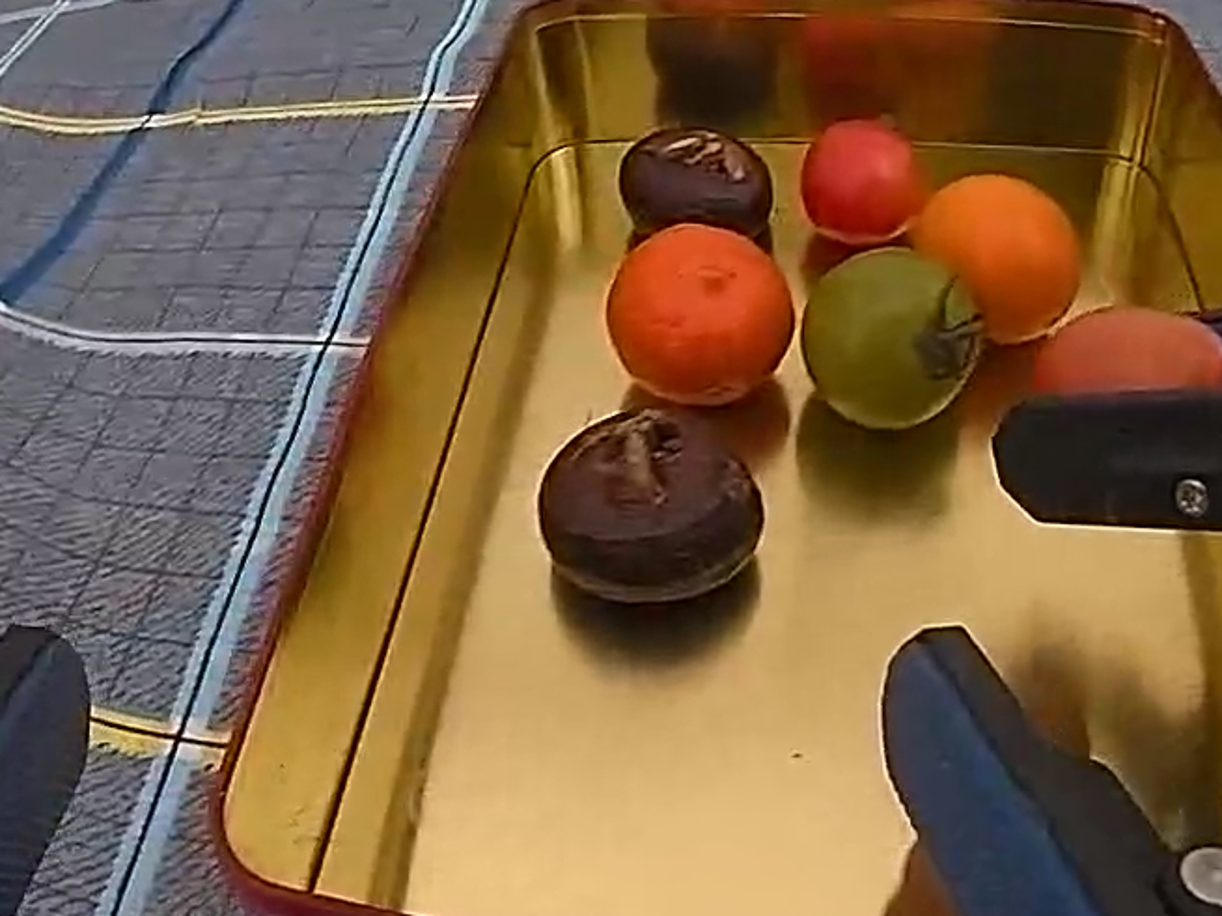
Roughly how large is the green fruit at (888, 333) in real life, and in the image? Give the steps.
Actual span ≈ 3.5 cm
Edge pixels: (857, 256), (923, 420)
Span in pixels = √((923 - 857)² + (420 - 256)²) = 177 px
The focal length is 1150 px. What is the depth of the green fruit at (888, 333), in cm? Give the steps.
Depth = focal length · actual span / span in pixels = 1150 · 3.5 / 177 = 22.7 cm
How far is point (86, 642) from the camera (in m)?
0.226
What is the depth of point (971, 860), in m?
0.087
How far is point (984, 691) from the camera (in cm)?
9.7
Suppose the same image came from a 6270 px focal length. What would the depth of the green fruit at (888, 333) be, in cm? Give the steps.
Depth = focal length · actual span / span in pixels = 6270 · 3.5 / 177 = 124.0 cm
